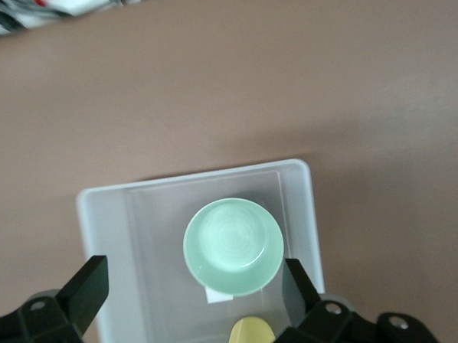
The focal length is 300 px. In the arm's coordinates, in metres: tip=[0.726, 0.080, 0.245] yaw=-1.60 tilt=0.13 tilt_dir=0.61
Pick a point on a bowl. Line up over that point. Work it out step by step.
Bowl: at (233, 246)
Going straight down, the gripper lands at: (222, 211)
Gap right in the image ~ 0.013 m
Gap up in the image ~ -0.047 m
Image right, in the arm's axes = (cos(yaw), sin(yaw)) = (cos(-1.60), sin(-1.60)) = (-0.029, -1.000)
Image up, in the arm's axes = (-sin(yaw), cos(yaw)) = (1.000, -0.029)
Move = gap right * image right + gap up * image up = 0.013 * (-0.029, -1.000) + (-0.047) * (1.000, -0.029) = (-0.047, -0.012) m
Goal = tip + move = (0.726, 0.080) + (-0.047, -0.012) = (0.679, 0.068) m
Length of the move = sqrt((-0.047)**2 + (-0.012)**2) = 0.049 m
Already lined up (within 0.02 m)? 0.049 >= 0.02, so no
